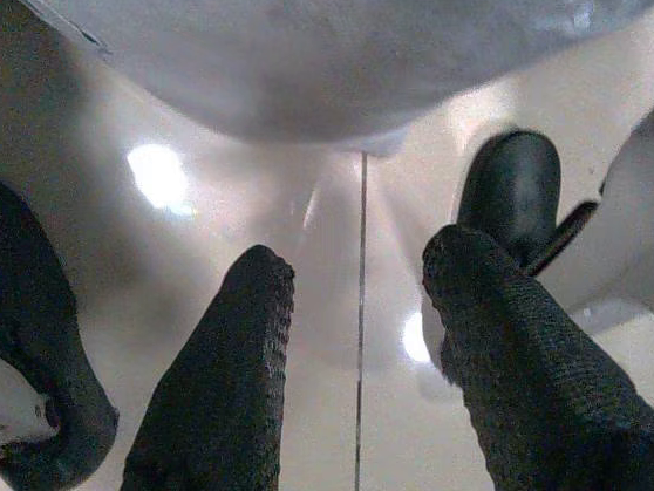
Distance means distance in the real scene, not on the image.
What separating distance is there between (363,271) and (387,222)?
1.99 inches

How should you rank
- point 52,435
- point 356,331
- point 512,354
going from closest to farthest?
point 512,354 → point 52,435 → point 356,331

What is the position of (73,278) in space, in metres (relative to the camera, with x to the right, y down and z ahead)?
(-0.213, 0.027, 0.399)

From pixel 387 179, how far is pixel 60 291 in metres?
0.287

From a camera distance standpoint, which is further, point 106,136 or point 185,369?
point 106,136

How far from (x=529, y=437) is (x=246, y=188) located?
36.7cm

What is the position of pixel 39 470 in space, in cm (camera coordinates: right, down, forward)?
(-21.5, 16.8, 35.7)

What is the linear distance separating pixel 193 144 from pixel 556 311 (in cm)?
36.7

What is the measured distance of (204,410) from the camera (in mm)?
62

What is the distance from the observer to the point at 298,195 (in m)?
0.416

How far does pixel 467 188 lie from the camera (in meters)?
0.440

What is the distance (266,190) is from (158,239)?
102 mm

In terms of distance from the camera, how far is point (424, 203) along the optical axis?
44.2cm

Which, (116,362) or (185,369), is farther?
(116,362)

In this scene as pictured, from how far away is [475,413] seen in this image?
7.7cm

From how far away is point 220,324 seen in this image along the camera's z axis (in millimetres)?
73

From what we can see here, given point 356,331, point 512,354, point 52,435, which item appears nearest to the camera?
point 512,354

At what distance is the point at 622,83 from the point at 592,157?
72 millimetres

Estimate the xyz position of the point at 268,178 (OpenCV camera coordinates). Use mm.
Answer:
(-50, -58, 409)

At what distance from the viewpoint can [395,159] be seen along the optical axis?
427mm

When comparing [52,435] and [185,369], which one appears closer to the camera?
[185,369]

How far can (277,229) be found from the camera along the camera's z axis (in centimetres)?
41.9

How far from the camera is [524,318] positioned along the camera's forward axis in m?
0.069
